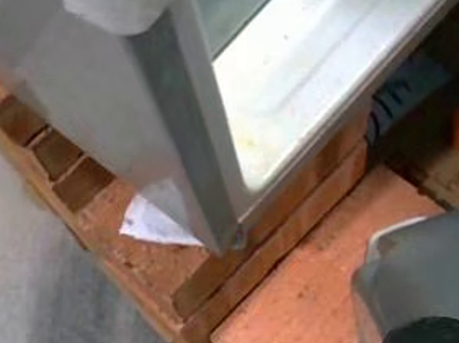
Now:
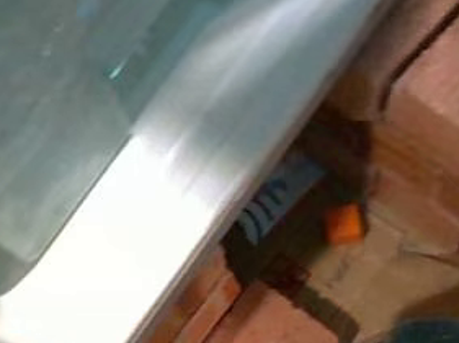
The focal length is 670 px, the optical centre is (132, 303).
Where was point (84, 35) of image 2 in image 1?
out of view
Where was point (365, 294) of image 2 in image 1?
out of view
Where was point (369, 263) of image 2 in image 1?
out of view
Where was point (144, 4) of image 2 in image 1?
out of view
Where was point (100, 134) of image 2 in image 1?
out of view
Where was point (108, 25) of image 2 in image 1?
out of view
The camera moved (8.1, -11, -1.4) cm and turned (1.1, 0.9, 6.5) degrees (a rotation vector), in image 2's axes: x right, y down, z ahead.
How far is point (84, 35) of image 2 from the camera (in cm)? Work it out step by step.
In image 1: out of view, so can't triangulate
Depth by eye ≈ 36.4 cm
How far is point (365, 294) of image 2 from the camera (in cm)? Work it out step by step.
In image 1: out of view, so can't triangulate
Depth by eye ≈ 61.9 cm
